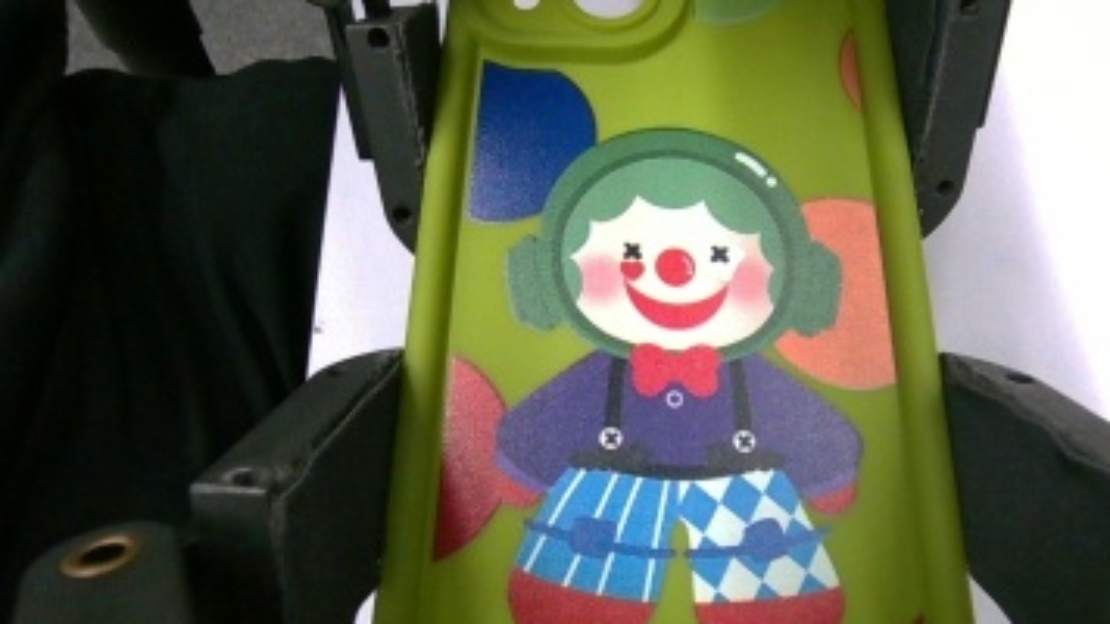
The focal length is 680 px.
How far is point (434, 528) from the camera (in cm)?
7.9
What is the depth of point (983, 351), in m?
0.177
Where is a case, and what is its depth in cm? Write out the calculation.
Position in the image: (671, 351)
Endpoints: (410, 336), (930, 336)
Size in pixels = 930 − 410 = 520 px
True size ≈ 6.5 cm
Depth = focal length × true size ÷ size in pixels = 680 × 6.5 ÷ 520 = 8.5 cm
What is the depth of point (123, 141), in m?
0.259
